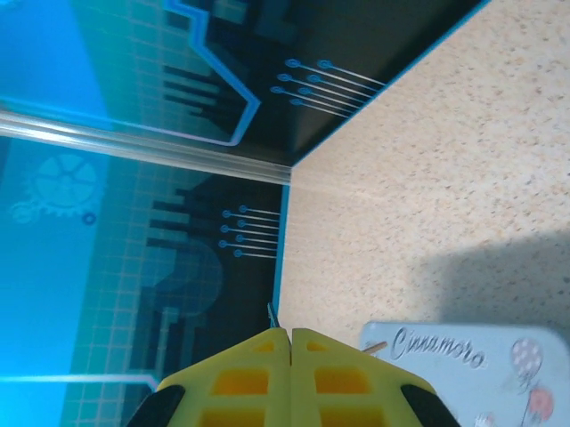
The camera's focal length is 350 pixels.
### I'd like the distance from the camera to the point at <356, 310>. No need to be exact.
About 46cm.

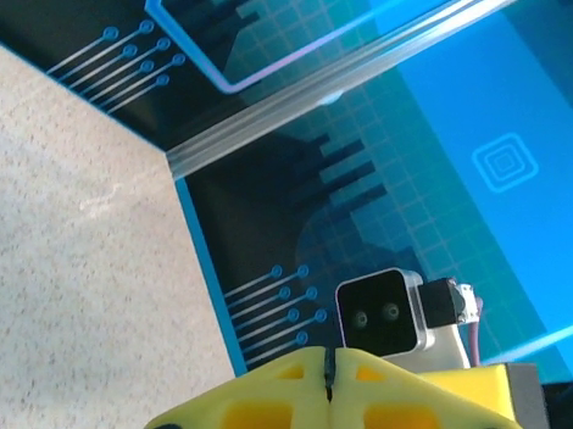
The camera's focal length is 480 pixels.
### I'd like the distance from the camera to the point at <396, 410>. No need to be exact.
About 7cm.

